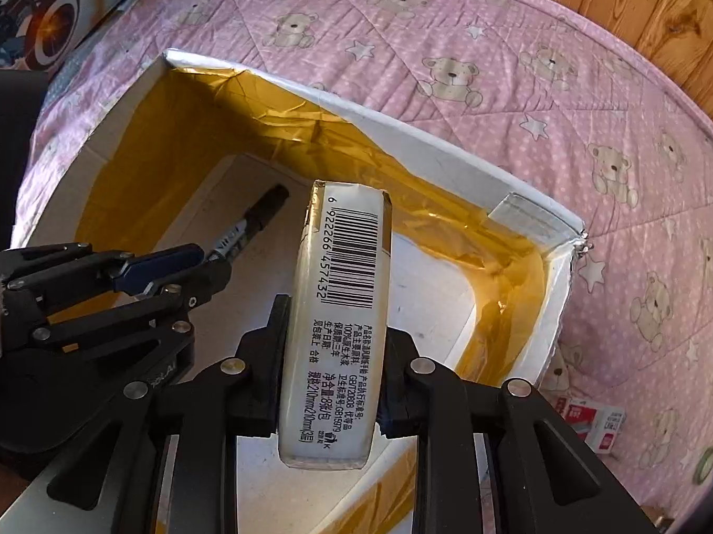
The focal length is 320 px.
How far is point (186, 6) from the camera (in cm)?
36.6
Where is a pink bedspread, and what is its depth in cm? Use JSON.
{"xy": [483, 46], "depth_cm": 26.3}
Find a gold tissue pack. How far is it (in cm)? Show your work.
Pixel: (341, 323)
Edges: (289, 321), (384, 333)
Size in pixels = √((384 - 289)² + (333 - 321)²) = 96 px
Physical size ≈ 2.5 cm
Depth = focal length · physical size / size in pixels = 320 · 2.5 / 96 = 8.3 cm
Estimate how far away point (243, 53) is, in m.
0.314
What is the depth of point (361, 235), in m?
0.086
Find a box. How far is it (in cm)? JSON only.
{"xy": [525, 214], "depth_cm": 9.8}
